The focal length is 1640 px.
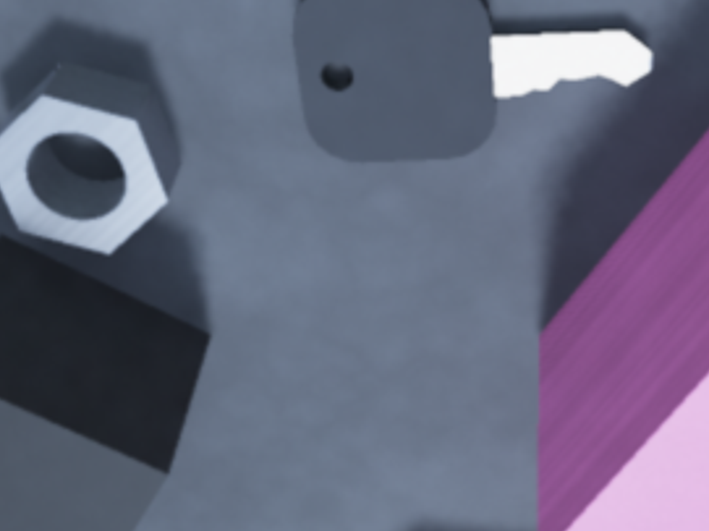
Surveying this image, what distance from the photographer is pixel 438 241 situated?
216mm

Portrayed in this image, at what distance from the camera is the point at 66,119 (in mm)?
201

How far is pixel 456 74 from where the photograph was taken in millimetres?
200

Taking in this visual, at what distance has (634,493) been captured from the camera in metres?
0.18

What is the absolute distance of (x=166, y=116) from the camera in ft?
0.69

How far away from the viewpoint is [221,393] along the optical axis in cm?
23.3

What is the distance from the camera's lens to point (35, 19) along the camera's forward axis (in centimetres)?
20.6

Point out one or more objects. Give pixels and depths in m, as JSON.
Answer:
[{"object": "key", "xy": [430, 64], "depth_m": 0.200}, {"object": "nut", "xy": [66, 192], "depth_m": 0.212}, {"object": "block", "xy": [32, 438], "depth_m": 0.200}]

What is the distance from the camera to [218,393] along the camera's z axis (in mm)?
233
